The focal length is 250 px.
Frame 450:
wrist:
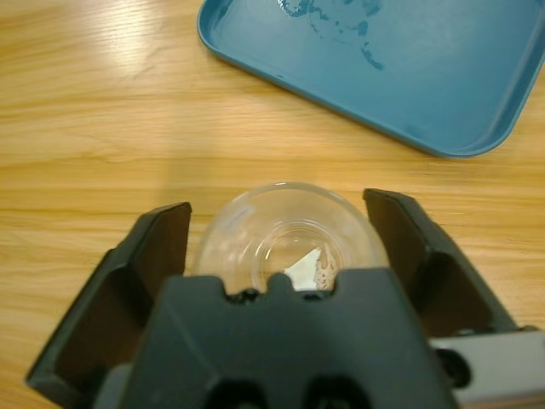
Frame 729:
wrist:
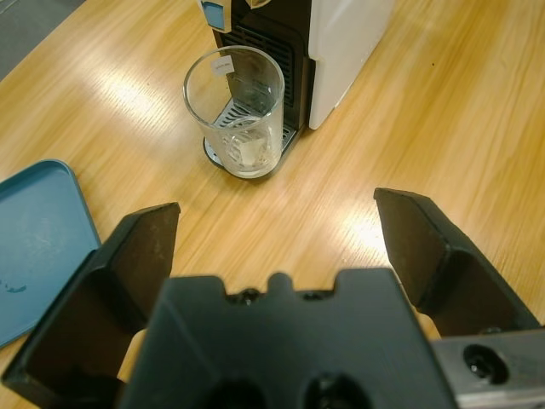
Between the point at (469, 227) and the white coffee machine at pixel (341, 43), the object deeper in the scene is the point at (469, 227).
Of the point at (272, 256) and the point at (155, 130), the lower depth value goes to the point at (272, 256).
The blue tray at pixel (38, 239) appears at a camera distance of 27 centimetres.
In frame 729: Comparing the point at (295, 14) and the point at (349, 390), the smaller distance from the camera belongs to the point at (349, 390).
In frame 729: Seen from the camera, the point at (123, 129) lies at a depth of 30 centimetres.
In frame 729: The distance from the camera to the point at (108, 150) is 29 centimetres.
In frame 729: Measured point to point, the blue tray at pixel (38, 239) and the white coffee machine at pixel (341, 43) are 35 centimetres apart.
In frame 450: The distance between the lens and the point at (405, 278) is 9 centimetres.
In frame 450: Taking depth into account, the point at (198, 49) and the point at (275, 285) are 23 centimetres apart.
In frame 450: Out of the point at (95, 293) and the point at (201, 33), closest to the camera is the point at (95, 293).
